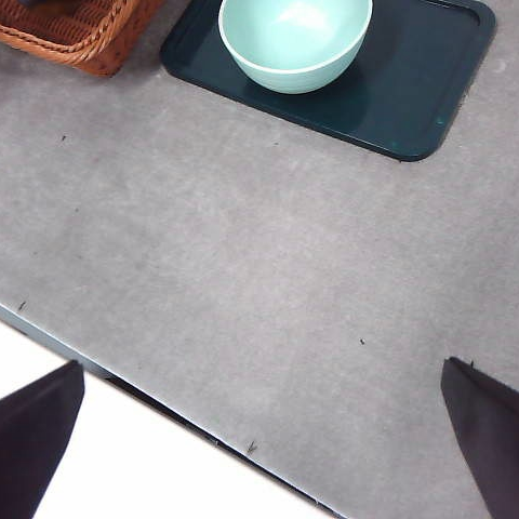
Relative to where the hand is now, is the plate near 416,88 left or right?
right
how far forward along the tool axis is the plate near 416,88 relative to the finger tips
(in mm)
about 327 mm
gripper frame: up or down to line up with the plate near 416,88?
up
